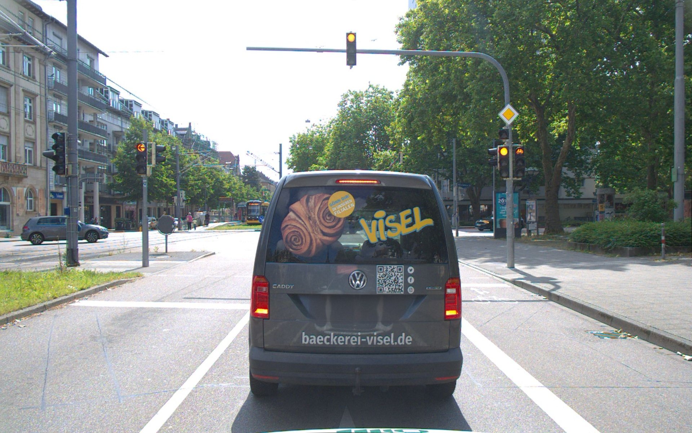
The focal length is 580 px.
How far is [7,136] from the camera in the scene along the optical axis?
45.9 m

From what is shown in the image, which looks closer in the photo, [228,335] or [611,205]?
[228,335]

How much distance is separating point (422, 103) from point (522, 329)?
30147 mm

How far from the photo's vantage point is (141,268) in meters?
15.3

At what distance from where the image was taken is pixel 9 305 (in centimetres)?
809

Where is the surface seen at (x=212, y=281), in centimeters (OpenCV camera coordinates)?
(-297, 141, 1247)

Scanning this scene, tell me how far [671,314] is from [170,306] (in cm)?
749

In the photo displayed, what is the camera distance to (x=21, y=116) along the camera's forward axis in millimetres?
48043

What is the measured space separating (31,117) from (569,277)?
165ft

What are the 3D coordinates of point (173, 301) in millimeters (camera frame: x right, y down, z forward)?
(-3029, 1427, 9905)

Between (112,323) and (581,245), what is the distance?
1732 centimetres

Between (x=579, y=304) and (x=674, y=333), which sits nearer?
(x=674, y=333)

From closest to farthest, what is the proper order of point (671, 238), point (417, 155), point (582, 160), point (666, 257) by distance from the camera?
1. point (666, 257)
2. point (671, 238)
3. point (417, 155)
4. point (582, 160)

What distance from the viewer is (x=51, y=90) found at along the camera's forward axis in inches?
2112

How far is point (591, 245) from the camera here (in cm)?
2010

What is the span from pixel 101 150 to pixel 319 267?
76175 millimetres

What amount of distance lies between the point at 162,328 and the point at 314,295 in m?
4.22

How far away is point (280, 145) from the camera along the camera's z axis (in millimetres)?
56396

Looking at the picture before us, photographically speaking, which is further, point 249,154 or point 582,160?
point 582,160

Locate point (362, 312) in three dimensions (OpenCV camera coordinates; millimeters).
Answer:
(79, 697, 4282)

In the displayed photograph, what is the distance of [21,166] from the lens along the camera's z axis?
46.8 meters

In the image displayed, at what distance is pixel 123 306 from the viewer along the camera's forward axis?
9.20 metres

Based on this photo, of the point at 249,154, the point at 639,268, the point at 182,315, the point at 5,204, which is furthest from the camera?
the point at 249,154
